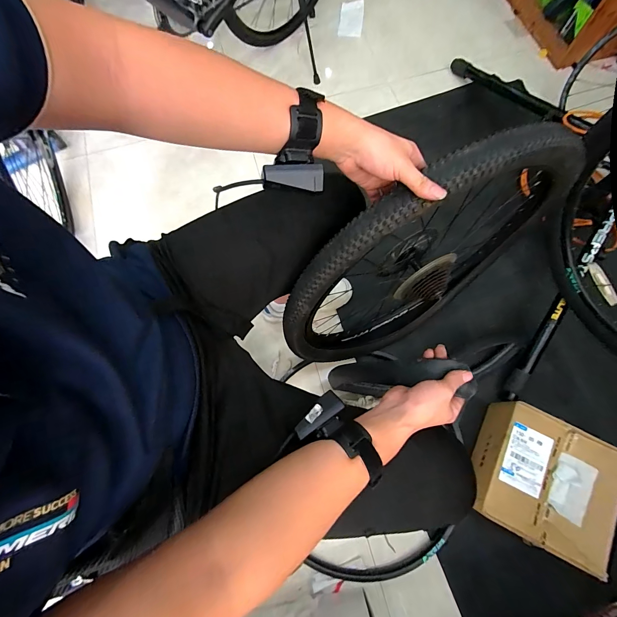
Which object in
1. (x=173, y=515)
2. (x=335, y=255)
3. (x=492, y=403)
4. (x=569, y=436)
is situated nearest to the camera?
(x=173, y=515)

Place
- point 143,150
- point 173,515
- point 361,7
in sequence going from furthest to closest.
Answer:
point 361,7, point 143,150, point 173,515

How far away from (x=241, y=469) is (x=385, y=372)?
0.824 feet

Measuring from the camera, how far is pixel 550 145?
409 millimetres

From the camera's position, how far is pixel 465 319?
1.02m

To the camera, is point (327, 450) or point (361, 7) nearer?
point (327, 450)

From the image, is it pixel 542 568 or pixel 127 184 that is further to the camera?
pixel 127 184

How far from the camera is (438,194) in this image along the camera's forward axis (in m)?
0.36

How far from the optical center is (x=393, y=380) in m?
0.47

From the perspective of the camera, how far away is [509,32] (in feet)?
4.81

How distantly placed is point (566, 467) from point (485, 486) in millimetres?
192

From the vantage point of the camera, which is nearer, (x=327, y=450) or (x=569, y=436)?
(x=327, y=450)

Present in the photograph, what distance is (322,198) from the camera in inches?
18.73

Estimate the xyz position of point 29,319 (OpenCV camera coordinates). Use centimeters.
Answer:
(-16.3, 0.6, 18.2)

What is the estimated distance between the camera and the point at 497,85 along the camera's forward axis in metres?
1.26

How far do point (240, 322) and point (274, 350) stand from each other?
0.47 metres

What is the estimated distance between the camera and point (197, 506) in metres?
0.33

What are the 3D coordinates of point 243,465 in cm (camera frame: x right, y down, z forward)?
(-7.7, 18.8, 37.2)

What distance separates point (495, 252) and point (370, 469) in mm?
727

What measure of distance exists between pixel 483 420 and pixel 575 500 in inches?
9.28

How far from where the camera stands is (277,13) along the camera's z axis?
1472mm

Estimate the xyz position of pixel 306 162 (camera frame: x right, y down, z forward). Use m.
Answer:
(-0.002, -0.167, 0.354)

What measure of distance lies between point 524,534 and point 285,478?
725 millimetres
